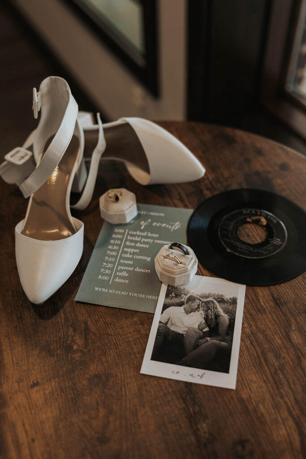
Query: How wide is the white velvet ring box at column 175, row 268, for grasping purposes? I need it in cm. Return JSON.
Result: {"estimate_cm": 4.3}
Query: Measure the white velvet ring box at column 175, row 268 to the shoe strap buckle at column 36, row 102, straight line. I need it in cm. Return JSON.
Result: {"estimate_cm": 22.6}
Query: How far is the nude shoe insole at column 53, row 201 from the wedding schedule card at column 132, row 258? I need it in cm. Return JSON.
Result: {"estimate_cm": 11.4}
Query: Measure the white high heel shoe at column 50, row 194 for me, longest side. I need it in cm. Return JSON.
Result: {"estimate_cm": 24.1}
